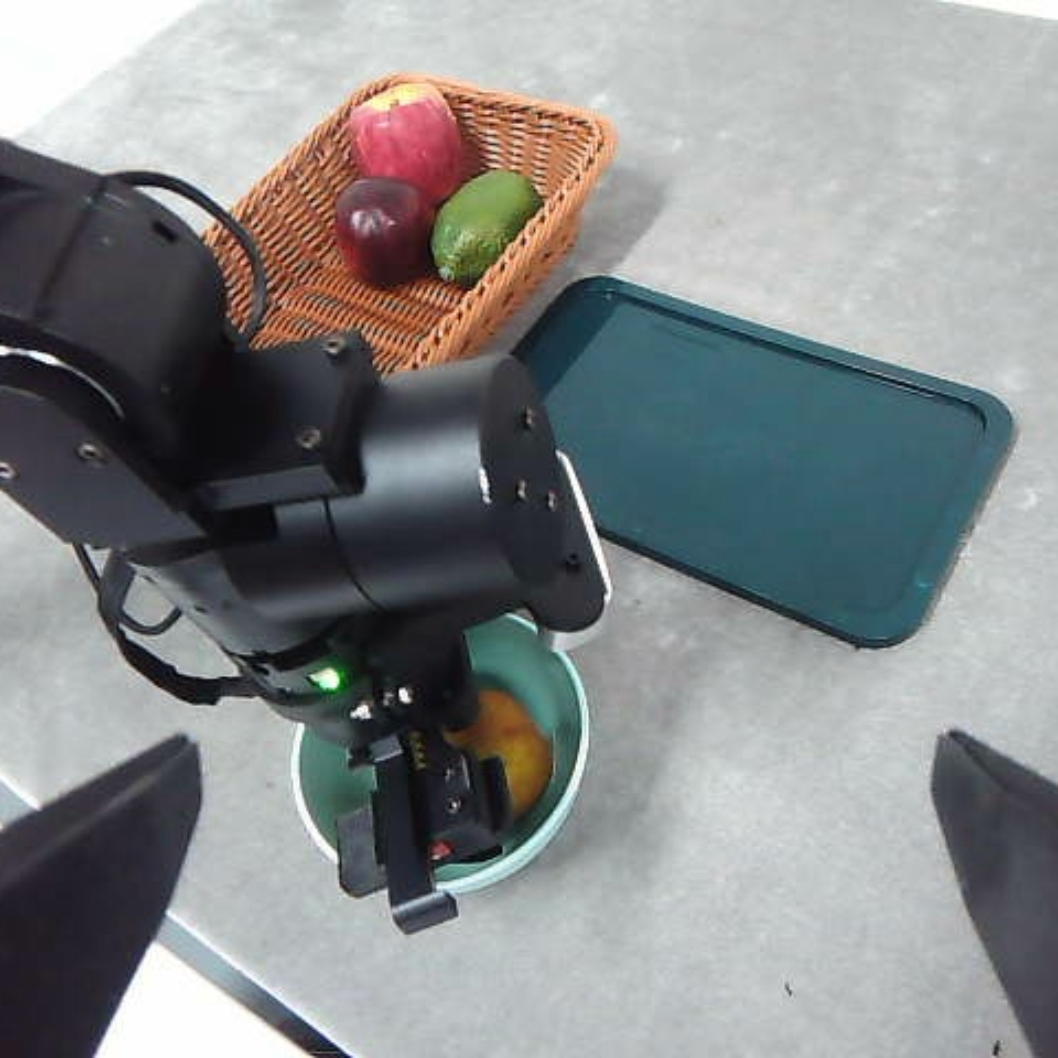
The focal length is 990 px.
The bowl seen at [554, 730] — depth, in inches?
The camera is 16.3 inches from the bowl seen at [554, 730].
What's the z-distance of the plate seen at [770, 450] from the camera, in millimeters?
About 519 millimeters.
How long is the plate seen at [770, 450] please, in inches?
10.6 inches.
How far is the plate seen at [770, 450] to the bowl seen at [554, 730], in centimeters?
Close to 19.8 centimeters.
